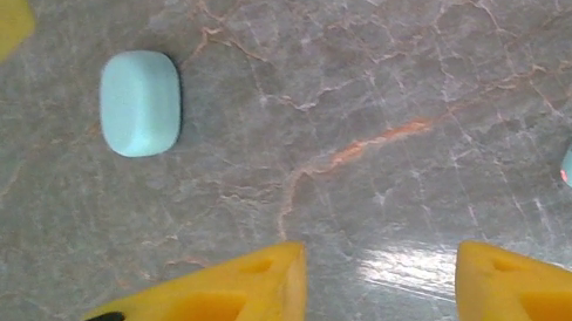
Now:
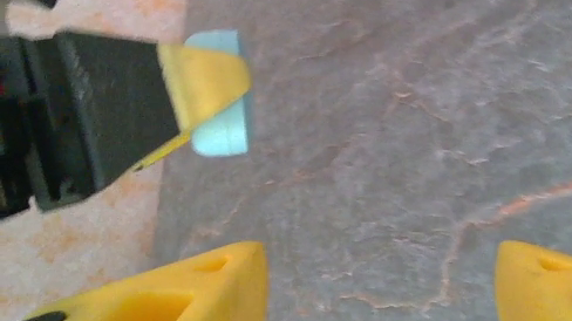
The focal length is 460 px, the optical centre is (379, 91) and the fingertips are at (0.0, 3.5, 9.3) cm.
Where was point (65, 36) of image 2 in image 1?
out of view
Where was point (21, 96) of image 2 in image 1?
out of view
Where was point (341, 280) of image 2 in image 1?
[166, 245]
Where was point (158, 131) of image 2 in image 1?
out of view
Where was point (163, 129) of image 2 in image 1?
out of view
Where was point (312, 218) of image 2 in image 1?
[119, 180]
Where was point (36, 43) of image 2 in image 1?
out of view
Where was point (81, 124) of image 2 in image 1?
out of view
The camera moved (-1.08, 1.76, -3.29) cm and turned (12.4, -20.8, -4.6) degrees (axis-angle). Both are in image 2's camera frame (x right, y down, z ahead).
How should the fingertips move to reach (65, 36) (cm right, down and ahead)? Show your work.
In image 1: out of view, so can't triangulate
Depth by eye ~ 16.4 cm
Right of the camera ~ -11.4 cm
Down from the camera ~ -2.0 cm
Offset = (right, down, depth) - fingertips = (-11.4, -2.0, 16.4) - (0.0, 3.5, 9.3) = (-11.4, -5.5, 7.1) cm
Between the fingers? no
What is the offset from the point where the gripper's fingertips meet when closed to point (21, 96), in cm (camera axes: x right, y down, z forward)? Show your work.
In image 1: out of view, so can't triangulate
Depth by eye ~ 16.2 cm
Right of the camera ~ -12.8 cm
Down from the camera ~ 0.2 cm
Offset = (right, down, depth) - fingertips = (-12.8, 0.2, 16.2) - (0.0, 3.5, 9.3) = (-12.8, -3.3, 6.9) cm
Between the fingers? no
